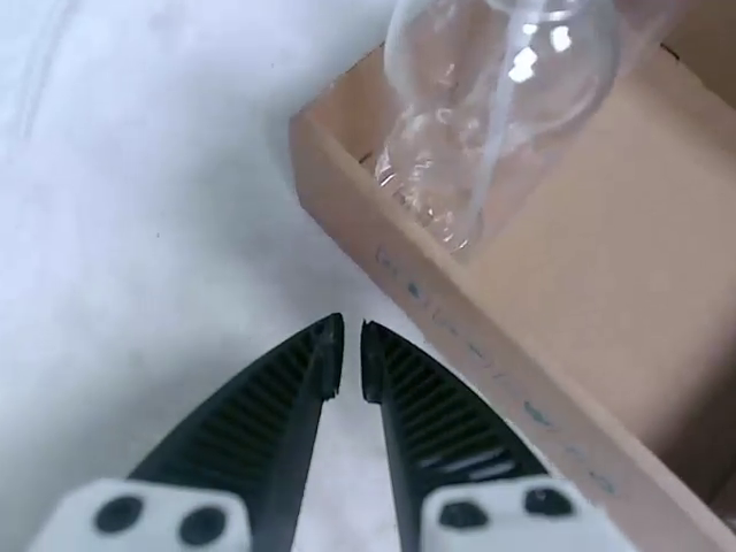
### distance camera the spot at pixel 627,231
The range from the camera to the spot at pixel 627,231 is 18.1 centimetres.

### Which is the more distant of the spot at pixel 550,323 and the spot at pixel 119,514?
Of the spot at pixel 550,323 and the spot at pixel 119,514, the more remote from the camera is the spot at pixel 550,323.

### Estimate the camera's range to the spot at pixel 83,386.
The spot at pixel 83,386 appears at a camera distance of 15.5 centimetres.

